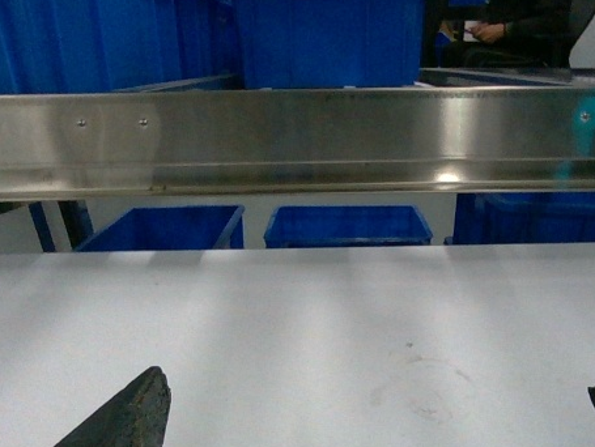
| point (x=236, y=365) vs point (x=11, y=75) nearer | point (x=236, y=365) |
| point (x=177, y=24) vs point (x=379, y=281) nearer | point (x=379, y=281) |
| point (x=148, y=349) vs point (x=360, y=434) nearer | point (x=360, y=434) |
| distance camera to point (x=216, y=411) (mm) | 380 |
| point (x=216, y=411) distance from point (x=236, y=365) (mm) | 51 |
| 3D dist point (x=148, y=349) to point (x=360, y=434) (mm) | 200 |
